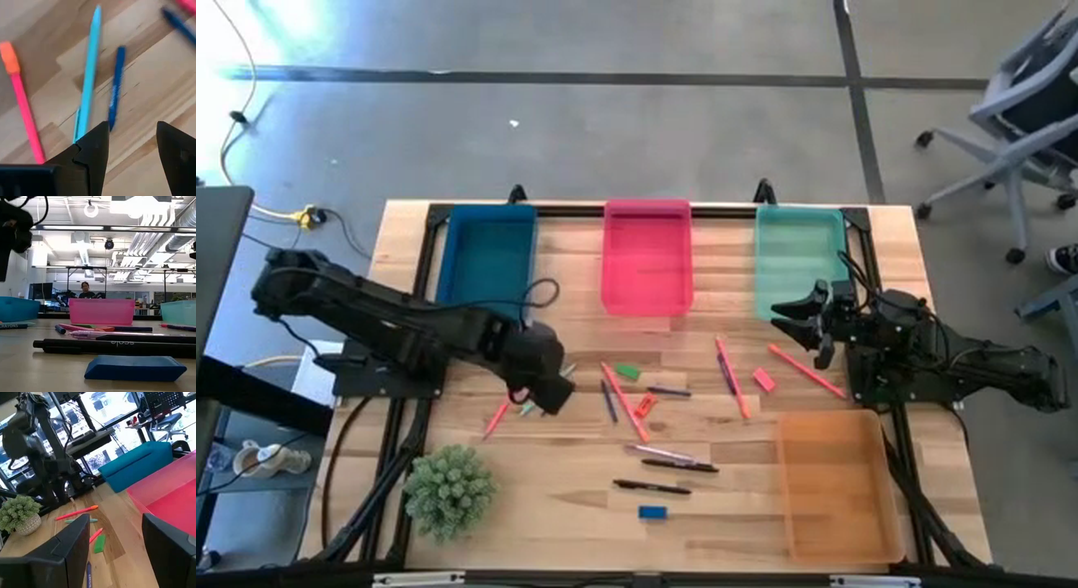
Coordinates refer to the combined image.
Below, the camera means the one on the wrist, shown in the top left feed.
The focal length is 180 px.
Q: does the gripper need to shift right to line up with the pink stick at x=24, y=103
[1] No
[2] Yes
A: [1] No
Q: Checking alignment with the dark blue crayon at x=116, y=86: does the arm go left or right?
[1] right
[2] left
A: [2] left
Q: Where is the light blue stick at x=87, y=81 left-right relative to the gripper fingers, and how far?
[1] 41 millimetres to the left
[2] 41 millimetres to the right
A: [1] 41 millimetres to the left
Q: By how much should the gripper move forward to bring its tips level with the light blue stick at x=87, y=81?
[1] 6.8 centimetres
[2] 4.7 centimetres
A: [1] 6.8 centimetres
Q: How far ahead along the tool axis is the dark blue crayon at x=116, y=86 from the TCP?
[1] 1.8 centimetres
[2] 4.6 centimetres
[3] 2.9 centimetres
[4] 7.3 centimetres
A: [4] 7.3 centimetres
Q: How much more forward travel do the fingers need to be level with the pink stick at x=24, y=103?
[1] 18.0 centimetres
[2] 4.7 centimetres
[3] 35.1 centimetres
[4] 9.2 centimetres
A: [2] 4.7 centimetres
